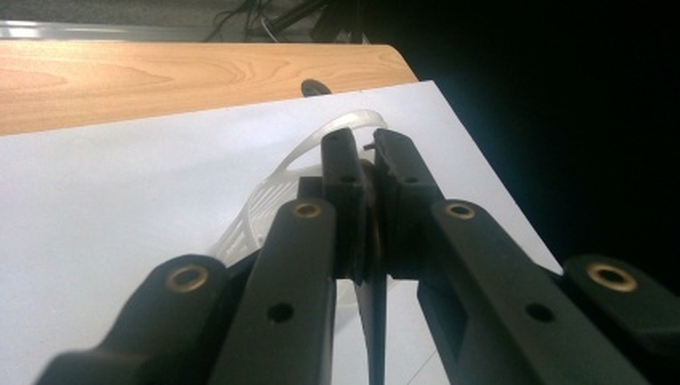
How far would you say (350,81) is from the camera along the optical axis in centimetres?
50.5

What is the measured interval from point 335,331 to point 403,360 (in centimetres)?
7.3

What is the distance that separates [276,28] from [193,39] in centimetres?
33.7

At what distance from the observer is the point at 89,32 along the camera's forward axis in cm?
101.5

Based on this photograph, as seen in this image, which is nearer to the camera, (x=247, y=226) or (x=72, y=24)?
(x=247, y=226)

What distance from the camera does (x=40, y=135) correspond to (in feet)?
0.777

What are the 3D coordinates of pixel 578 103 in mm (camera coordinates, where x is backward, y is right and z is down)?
(-944, 658, -243)

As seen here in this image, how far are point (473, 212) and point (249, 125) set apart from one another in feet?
0.963

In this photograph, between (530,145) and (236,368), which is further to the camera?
(530,145)

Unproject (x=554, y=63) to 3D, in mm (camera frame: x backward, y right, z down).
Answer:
(-956, 599, -357)

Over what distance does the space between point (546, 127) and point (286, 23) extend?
103.8 centimetres

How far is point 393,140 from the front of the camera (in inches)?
4.28

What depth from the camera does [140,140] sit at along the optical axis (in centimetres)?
27.3

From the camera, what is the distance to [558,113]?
0.980 meters

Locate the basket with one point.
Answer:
(265, 199)

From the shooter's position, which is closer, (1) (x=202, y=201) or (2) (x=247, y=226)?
(2) (x=247, y=226)

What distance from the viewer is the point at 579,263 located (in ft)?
0.208

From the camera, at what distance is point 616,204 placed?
37.40 inches
